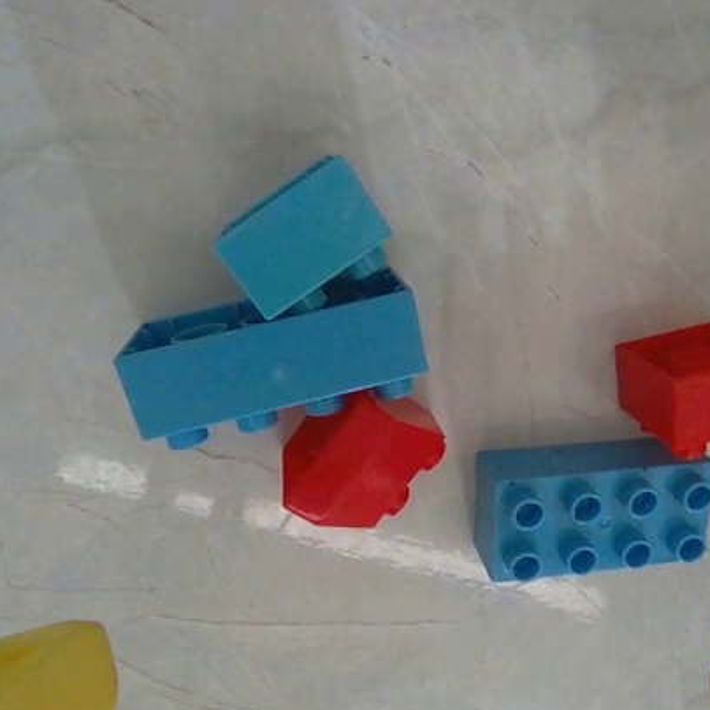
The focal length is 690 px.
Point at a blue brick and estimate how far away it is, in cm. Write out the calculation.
Pixel: (204, 368)
Opposite edges: (126, 395), (419, 323)
Span in pixels = √((419 - 126)² + (395 - 323)²) = 302 px
Real span ≈ 6.3 cm
Depth = focal length · real span / span in pixels = 690 · 6.3 / 302 = 14.4 cm
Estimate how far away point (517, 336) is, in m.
0.19
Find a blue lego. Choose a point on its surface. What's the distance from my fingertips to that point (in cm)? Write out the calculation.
Where the fingertips would meet: at (414, 657), depth ≈ 9.3 cm
Blue lego: at (580, 508), depth ≈ 18.5 cm
Forward = object depth - fingertip depth = 18.5 - 9.3 = 9.2 cm
Right of the fingertips ≈ 4.6 cm
Down from the fingertips ≈ -0.5 cm
Distance = √(forward² + right² + down²) = √(9.2² + 4.6² + (-0.5)²) = 10.3 cm
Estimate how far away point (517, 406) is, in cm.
19.4
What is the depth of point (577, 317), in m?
0.19
